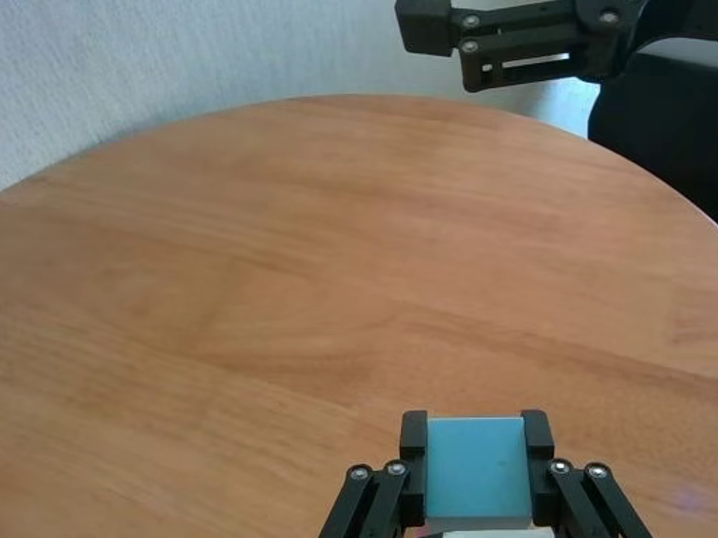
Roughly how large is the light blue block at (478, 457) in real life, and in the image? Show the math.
True span ≈ 2.9 cm
Endpoints: (478, 418), (478, 517)
Span in the image = 517 − 418 = 99 px
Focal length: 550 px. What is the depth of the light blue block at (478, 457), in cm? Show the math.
Depth = focal length × true span ÷ span in the image = 550 × 2.9 ÷ 99 = 16.1 cm
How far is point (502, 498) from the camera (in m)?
0.148
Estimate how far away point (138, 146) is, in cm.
46.1
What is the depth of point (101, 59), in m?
0.449
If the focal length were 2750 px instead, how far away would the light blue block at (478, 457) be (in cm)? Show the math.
Depth = focal length × true span ÷ span in the image = 2750 × 2.9 ÷ 99 = 80.6 cm
